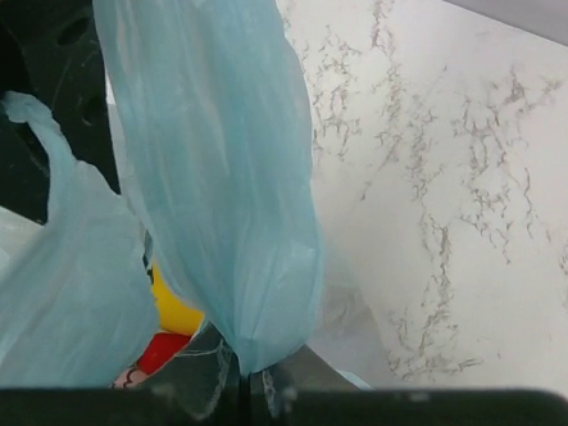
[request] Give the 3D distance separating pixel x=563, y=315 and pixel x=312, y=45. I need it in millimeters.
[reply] Estimated: 343 mm.
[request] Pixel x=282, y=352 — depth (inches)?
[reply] Its depth is about 3.7 in.
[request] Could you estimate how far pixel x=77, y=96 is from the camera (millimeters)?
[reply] It's about 115 mm away.
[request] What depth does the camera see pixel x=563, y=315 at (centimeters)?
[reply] That's 39.1 cm.
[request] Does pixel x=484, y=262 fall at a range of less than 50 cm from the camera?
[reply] Yes
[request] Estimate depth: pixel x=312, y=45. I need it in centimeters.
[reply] It's about 53.2 cm away.
